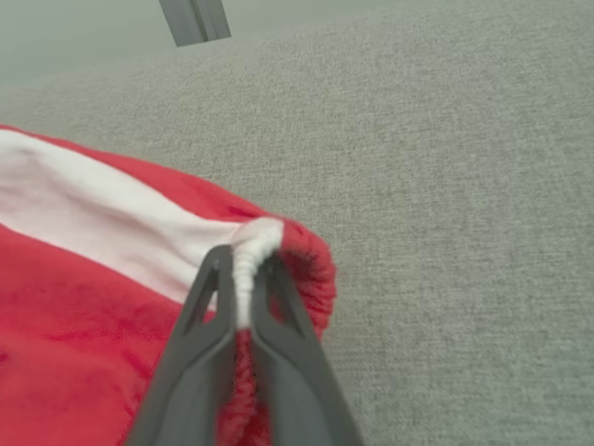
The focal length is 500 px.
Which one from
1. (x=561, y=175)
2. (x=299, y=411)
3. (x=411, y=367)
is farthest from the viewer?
(x=561, y=175)

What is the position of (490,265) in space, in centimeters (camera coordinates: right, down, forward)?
(5.7, 1.3, 15.7)

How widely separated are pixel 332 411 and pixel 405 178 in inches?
5.21

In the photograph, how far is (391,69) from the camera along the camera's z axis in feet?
0.81

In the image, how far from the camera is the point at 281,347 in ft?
0.25

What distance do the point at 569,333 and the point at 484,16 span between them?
0.19m

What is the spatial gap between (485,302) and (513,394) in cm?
2.7

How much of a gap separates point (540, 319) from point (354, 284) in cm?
5.0

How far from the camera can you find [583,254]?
0.508 ft

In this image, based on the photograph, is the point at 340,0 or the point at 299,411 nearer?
the point at 299,411

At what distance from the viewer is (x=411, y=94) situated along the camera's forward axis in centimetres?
22.6

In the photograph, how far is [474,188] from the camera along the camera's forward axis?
7.07 inches

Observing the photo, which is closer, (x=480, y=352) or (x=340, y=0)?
(x=480, y=352)

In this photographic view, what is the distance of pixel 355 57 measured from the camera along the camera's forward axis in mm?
263

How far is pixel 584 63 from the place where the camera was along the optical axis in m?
0.22

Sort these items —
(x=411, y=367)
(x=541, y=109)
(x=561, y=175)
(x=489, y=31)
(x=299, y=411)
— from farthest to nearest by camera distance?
1. (x=489, y=31)
2. (x=541, y=109)
3. (x=561, y=175)
4. (x=411, y=367)
5. (x=299, y=411)

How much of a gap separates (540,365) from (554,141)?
0.09 meters

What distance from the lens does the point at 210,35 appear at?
62.7 cm

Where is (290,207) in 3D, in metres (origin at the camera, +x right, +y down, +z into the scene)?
(-0.003, -0.006, 0.187)

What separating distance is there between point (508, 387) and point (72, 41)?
670 mm

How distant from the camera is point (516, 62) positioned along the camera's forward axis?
0.759ft

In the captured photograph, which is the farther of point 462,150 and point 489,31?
point 489,31

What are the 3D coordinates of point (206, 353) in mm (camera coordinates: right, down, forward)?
(-13, 19, 73)
